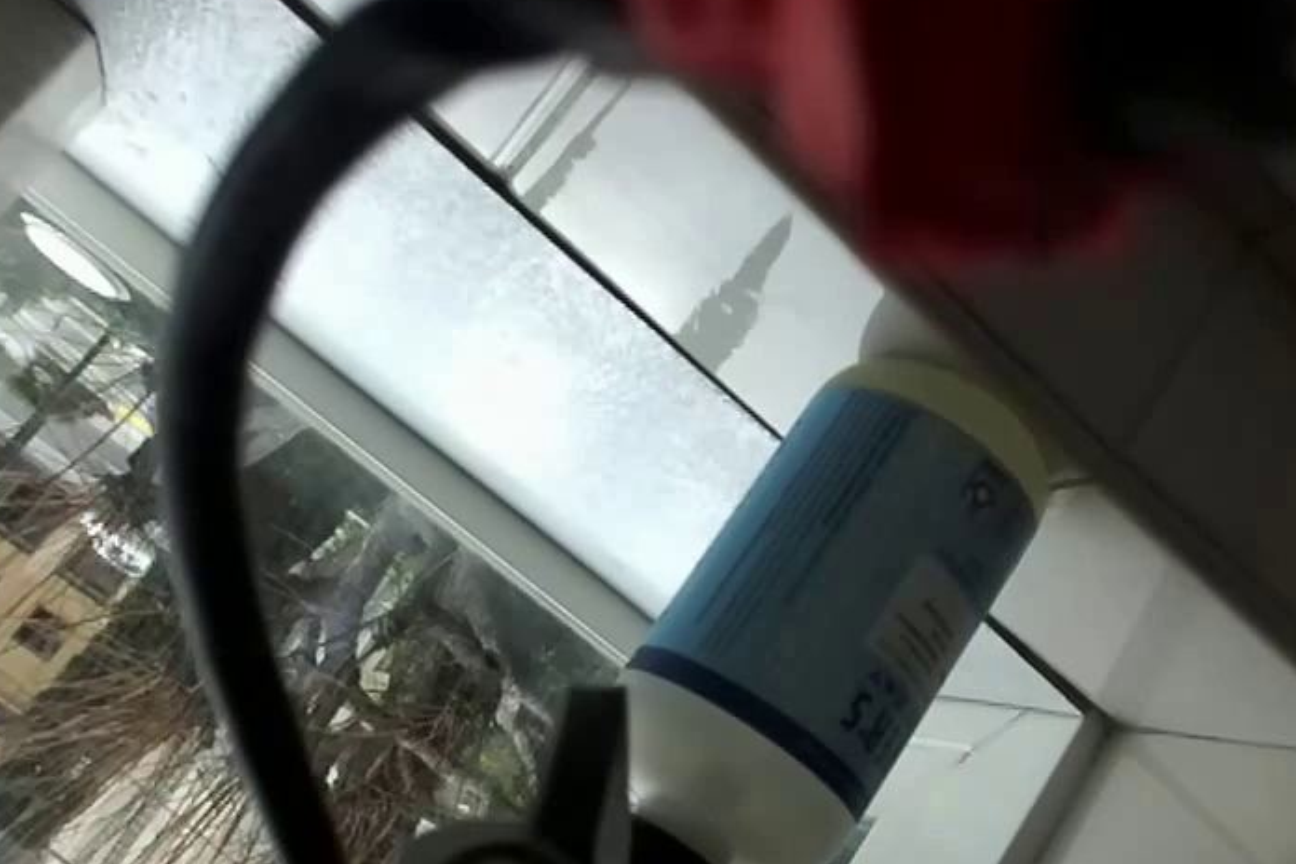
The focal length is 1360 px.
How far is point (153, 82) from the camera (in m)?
0.483
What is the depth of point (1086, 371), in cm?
33.6
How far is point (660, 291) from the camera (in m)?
0.389
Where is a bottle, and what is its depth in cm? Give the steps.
Location: (833, 621)
Endpoints: (700, 559), (923, 712)
Span in the image = √((923 - 700)² + (712 - 559)²) = 270 px
Actual span ≈ 6.3 cm
Distance = focal length × actual span / span in the image = 1360 × 6.3 / 270 = 31.7 cm
